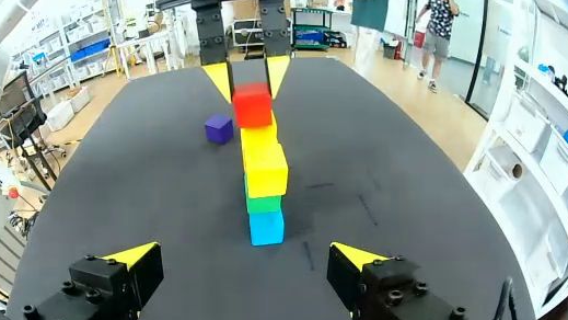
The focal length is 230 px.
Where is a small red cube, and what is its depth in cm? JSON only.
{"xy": [252, 106], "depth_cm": 18.6}
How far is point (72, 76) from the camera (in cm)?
325.9
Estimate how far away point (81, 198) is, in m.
0.267
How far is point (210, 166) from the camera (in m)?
0.307
